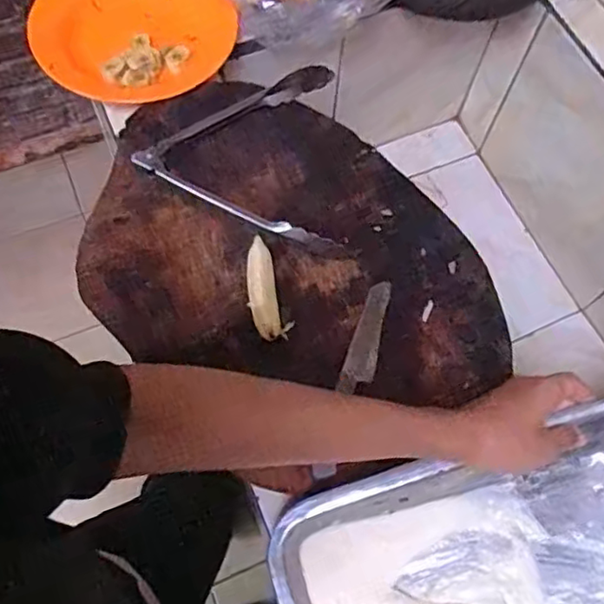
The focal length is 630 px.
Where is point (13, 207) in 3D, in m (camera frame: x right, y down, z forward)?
(-0.657, -0.214, 1.430)

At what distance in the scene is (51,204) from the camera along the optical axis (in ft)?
4.702

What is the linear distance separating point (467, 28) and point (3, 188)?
1099 mm

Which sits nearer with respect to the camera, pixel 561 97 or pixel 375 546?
pixel 375 546

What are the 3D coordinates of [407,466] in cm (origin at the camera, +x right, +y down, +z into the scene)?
(7.8, 12.2, 46.4)

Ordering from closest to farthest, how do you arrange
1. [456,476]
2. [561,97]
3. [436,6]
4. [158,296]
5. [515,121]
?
[456,476] < [158,296] < [436,6] < [561,97] < [515,121]

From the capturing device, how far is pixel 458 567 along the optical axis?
0.468 meters

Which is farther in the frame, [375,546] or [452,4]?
[452,4]

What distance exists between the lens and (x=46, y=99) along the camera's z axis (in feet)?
4.459

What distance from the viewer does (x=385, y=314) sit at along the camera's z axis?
1.792 feet

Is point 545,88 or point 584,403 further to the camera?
point 545,88

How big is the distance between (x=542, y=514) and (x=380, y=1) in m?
0.533

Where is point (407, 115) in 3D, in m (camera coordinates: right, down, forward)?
(0.162, -0.286, 0.966)

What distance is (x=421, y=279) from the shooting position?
563 mm

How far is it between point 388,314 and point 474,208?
0.481m

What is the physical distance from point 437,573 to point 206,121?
0.446 meters

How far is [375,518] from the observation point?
480mm

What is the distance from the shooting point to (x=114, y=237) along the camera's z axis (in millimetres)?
558

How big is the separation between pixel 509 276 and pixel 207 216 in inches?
20.78

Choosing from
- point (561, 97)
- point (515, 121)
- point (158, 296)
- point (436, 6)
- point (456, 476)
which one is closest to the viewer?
point (456, 476)

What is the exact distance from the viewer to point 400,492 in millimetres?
468

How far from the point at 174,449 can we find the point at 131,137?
355 millimetres

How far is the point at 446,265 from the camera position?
0.570m
